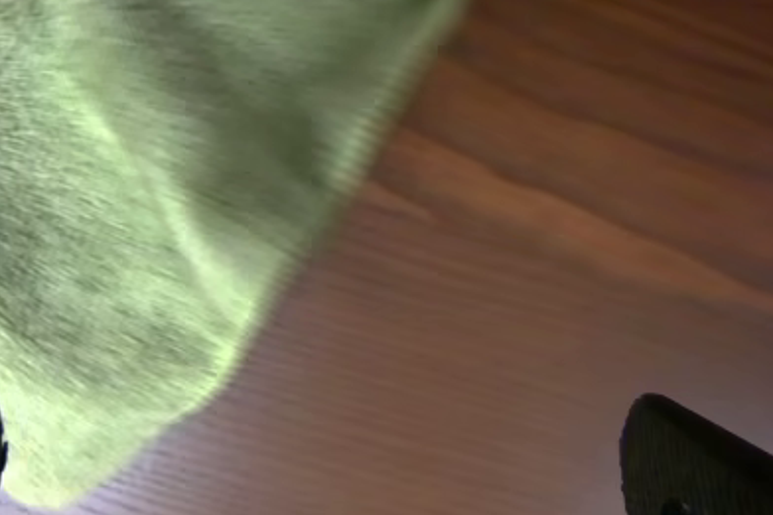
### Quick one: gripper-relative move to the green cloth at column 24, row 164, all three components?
The green cloth is 8.7 cm to the left, 0.2 cm up and 11.2 cm forward.

